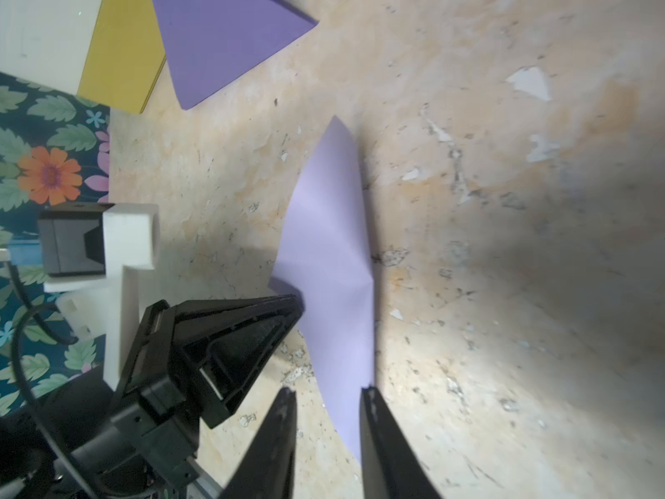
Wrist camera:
Of the two, point x=172, y=124 and point x=638, y=62, the farther is point x=172, y=124.
Between point x=251, y=391 and point x=202, y=214, the one more in the foreground is point x=251, y=391.
When point x=602, y=422 and point x=100, y=109 are compared by camera distance, the farther is point x=100, y=109.
From the lens, point x=434, y=139 is about 15.4 centimetres away.
The vector from point x=602, y=422 to point x=434, y=139 has a length of 13.6 centimetres.
